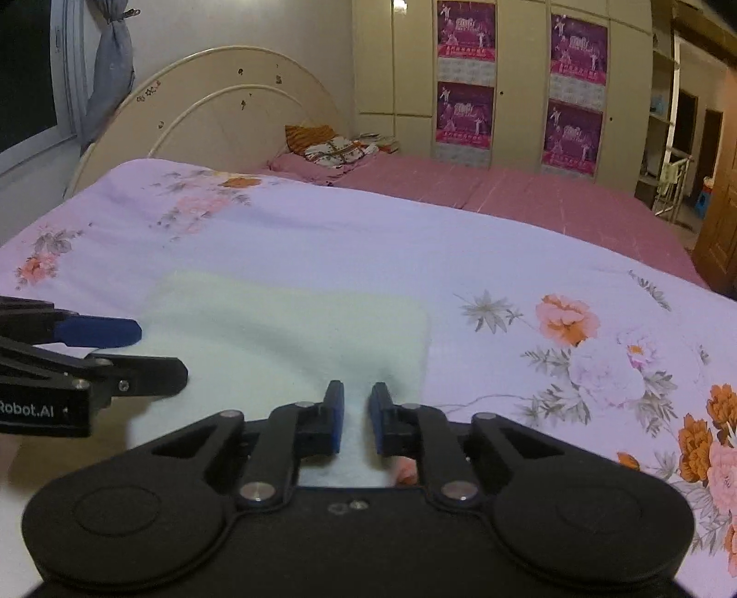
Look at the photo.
Query: Pick the nearer of point (472, 146) and point (223, 89). Reply in plain English.
Result: Closer: point (223, 89)
Query: please estimate depth for point (459, 322)
No need to be exact. Reply in plain English.
Result: Point (459, 322) sits about 22 cm away.
Query: Checking: how far is point (491, 73) from my camera right now? No need to be exact. Reply in plain English.
Result: It's roughly 175 cm from the lens.
Query: How far into the scene is point (611, 428), counting from the camera? No need to be exact. Reply in plain English.
Result: Around 15 cm.
Query: Is point (98, 298) nearer the camera than point (407, 107), or is it the reverse? Reply in plain English.
Result: Point (98, 298) is closer to the camera.
